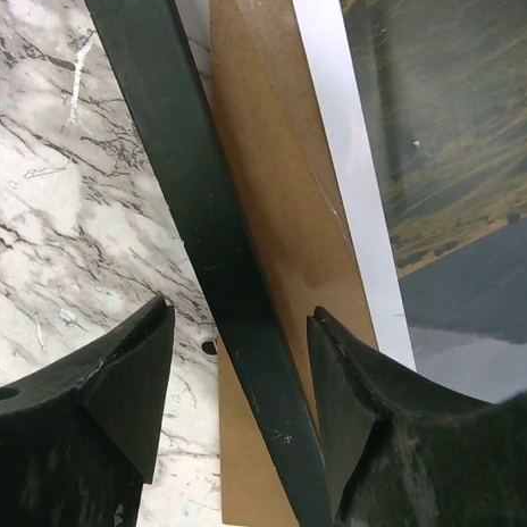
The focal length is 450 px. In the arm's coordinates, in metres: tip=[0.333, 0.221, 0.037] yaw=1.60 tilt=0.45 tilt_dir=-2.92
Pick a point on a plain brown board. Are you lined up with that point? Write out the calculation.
Plain brown board: pixel (306, 257)
Where the gripper would land: (238, 316)
Offset right in the image ≈ 0.022 m
Offset up in the image ≈ 0.015 m
Image right, in the arm's axes = (cos(yaw), sin(yaw)) = (cos(1.60), sin(1.60)) = (-0.029, 1.000)
Image up, in the arm's axes = (-sin(yaw), cos(yaw)) = (-1.000, -0.029)
Move = offset right × image right + offset up × image up = 0.022 × (-0.029, 1.000) + 0.015 × (-1.000, -0.029) = (-0.016, 0.022) m
Goal = tip + move = (0.333, 0.221) + (-0.016, 0.022) = (0.317, 0.243) m
Distance to move = √((-0.016)² + 0.022²) = 0.027 m
Lined up (within 0.02 m)? 0.027 ≥ 0.02, so no
